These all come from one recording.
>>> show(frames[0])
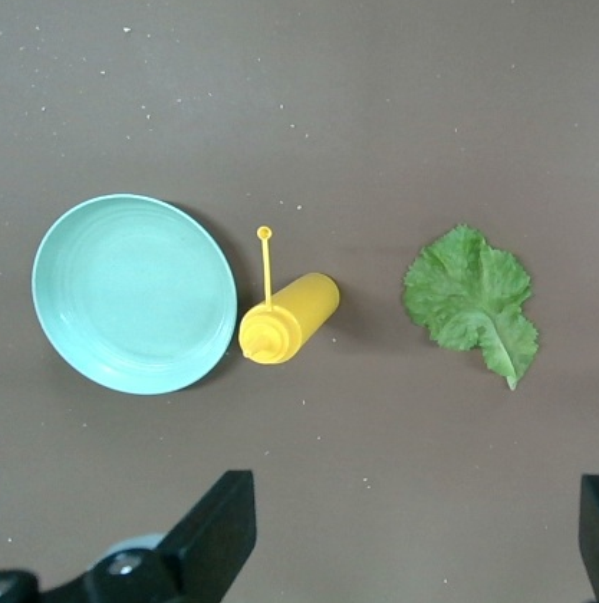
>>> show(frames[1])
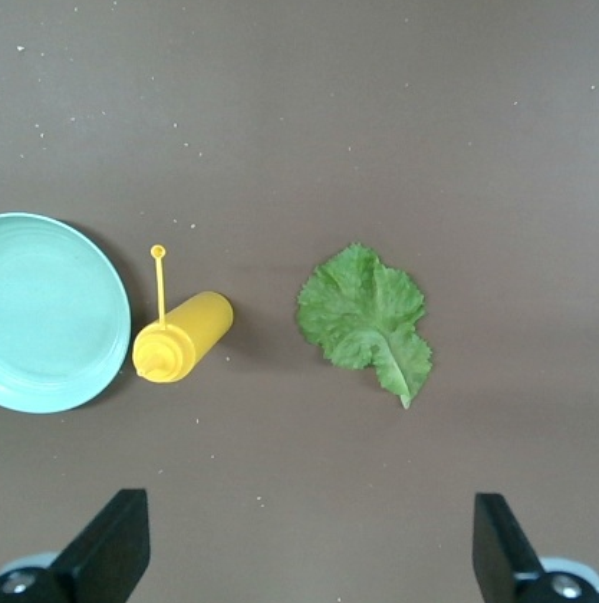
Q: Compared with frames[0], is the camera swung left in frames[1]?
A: no
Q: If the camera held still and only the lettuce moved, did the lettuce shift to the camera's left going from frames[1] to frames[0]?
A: no
